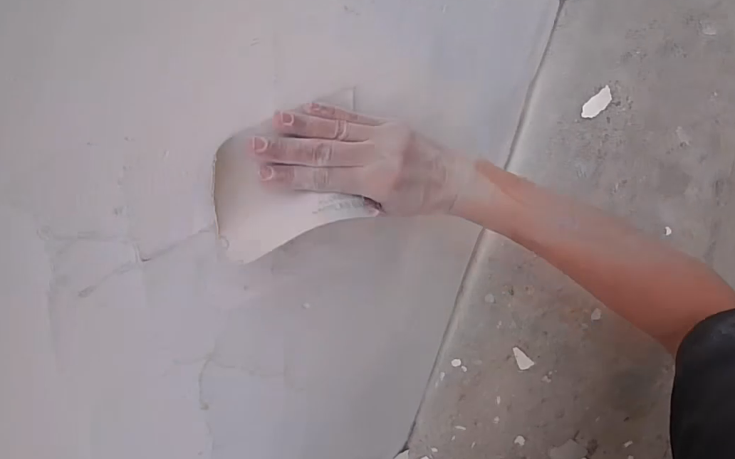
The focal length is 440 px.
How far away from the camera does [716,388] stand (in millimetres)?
170

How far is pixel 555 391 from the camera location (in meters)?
0.485

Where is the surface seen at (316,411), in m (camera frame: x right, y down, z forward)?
(-0.055, 0.179, 0.410)

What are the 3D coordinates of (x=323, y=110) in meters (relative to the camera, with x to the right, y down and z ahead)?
(-0.030, -0.080, 0.286)

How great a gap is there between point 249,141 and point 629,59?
453 mm

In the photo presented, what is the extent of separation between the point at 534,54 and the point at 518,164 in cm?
14.7

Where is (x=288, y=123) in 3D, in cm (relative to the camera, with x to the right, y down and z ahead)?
(-5.1, -6.8, 27.1)

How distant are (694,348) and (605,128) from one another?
32.6 centimetres

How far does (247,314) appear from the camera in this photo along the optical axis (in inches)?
12.13

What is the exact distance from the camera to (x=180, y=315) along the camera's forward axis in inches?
10.34

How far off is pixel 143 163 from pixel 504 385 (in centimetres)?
49.7

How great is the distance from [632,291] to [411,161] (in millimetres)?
178

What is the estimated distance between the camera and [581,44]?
0.475 m

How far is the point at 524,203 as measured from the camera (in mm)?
304

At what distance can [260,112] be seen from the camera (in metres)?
0.259

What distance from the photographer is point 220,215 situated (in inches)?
10.24

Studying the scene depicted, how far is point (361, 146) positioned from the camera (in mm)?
284

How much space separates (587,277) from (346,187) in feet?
0.588
